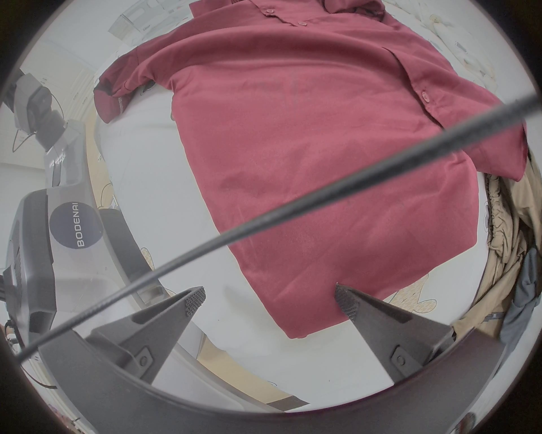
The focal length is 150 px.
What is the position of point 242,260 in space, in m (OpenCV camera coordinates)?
(-0.021, 0.032, 0.106)

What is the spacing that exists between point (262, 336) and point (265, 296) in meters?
0.04

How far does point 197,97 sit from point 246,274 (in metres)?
0.16

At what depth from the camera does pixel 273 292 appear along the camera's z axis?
3.99 inches

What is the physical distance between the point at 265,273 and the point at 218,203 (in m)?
0.06

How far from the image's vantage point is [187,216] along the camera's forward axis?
11.6 cm

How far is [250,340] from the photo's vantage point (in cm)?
10.7

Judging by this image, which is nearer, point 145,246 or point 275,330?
point 275,330

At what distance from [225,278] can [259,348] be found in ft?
0.25

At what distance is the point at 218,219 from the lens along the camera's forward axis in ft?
0.36

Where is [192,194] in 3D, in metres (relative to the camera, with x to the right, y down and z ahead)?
(-0.067, -0.020, 0.115)

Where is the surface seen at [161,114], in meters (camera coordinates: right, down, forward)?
(-0.130, -0.123, 0.126)

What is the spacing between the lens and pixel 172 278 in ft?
0.40

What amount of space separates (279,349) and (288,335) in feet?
0.07

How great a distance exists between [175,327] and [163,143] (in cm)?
16.4

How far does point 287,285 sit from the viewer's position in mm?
99

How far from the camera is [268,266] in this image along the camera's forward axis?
102 millimetres

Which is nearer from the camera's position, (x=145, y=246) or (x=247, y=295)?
(x=247, y=295)

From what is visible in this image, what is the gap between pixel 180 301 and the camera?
0.06 m

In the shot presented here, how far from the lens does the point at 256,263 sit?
0.10 meters
